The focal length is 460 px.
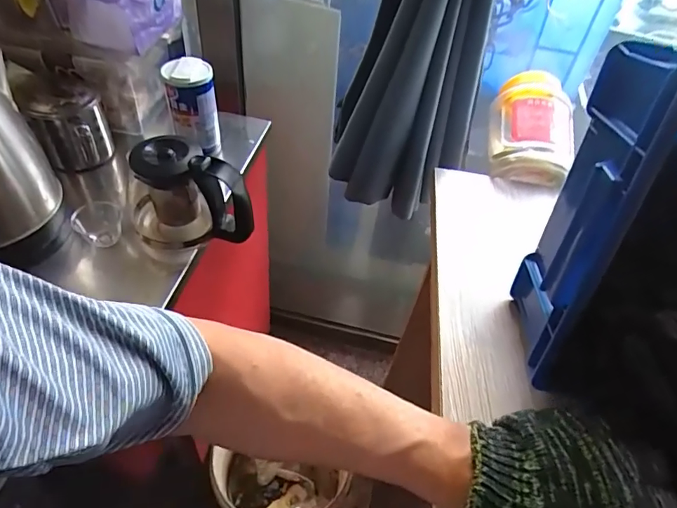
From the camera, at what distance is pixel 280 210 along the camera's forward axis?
1353 millimetres

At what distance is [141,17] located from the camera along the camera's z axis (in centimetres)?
53.6

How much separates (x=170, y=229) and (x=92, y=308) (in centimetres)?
30.6

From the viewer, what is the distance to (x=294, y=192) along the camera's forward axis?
1.30 metres

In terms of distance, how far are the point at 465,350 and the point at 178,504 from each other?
2.596ft

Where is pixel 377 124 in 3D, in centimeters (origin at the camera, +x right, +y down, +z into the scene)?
(5.2, -17.3, 62.1)

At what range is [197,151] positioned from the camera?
1.670ft

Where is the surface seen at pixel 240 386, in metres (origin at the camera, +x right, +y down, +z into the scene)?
(-0.067, 0.091, 0.321)

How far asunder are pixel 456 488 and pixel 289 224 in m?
1.12

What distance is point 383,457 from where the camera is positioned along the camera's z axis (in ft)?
1.07

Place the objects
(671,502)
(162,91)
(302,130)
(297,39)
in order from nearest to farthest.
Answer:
(671,502)
(162,91)
(297,39)
(302,130)

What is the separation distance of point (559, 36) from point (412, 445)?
38.47 inches

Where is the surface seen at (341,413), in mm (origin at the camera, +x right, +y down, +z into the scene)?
(2, 114, 330)

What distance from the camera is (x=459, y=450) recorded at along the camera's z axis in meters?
0.33

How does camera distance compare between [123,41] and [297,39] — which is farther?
[297,39]

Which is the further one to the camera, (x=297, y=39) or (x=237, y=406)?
(x=297, y=39)

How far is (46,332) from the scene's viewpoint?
0.24 m

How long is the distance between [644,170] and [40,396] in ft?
1.19

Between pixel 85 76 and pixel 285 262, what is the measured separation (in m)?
0.90

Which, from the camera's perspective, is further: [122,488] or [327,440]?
[122,488]

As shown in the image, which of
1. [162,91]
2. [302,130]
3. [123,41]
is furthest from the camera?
[302,130]

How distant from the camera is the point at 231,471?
996mm

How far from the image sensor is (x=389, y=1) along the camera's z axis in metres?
0.53
